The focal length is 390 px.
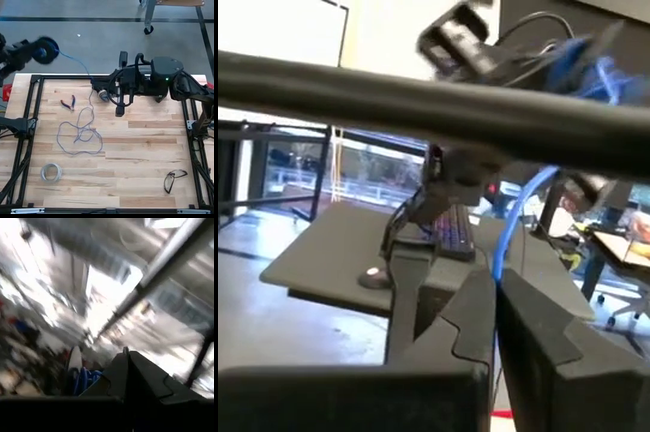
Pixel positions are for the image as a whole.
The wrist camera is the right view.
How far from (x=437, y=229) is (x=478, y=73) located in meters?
0.401

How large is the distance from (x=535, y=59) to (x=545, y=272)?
898 mm

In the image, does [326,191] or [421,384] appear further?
[326,191]

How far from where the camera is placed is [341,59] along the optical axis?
2.864 m

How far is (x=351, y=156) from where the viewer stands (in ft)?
10.731

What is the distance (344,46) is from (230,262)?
1724 millimetres

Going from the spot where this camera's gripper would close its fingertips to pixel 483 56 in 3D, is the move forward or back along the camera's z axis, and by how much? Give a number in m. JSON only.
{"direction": "forward", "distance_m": 0.163}

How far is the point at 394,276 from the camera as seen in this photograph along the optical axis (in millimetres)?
606

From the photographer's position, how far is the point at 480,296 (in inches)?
3.35

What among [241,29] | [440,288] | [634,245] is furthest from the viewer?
[241,29]

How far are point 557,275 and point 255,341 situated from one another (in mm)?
1576

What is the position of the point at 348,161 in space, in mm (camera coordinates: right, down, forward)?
(-707, -455, 3281)

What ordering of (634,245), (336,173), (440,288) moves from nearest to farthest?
(440,288) → (634,245) → (336,173)

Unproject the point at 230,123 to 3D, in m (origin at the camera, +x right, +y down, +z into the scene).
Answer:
(-1.273, -0.577, 2.507)

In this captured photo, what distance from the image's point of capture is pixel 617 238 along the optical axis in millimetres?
2265

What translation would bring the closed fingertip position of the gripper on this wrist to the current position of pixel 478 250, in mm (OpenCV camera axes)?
(106, 76, 960)

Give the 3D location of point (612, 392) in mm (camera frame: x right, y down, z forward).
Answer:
(19, 19, 40)

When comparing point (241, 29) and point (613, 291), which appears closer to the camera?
point (241, 29)

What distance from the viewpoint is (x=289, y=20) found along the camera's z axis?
247.1 centimetres

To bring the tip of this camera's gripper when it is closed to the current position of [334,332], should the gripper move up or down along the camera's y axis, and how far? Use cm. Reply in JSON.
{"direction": "down", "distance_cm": 62.4}

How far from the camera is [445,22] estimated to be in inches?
10.94

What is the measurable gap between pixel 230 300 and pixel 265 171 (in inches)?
52.55

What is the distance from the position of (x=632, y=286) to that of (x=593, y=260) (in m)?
1.082

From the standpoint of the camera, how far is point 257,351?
188.4 cm

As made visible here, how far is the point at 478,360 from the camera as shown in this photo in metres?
0.058

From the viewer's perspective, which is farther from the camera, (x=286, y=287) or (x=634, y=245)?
(x=634, y=245)

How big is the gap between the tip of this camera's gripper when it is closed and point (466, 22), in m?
0.237
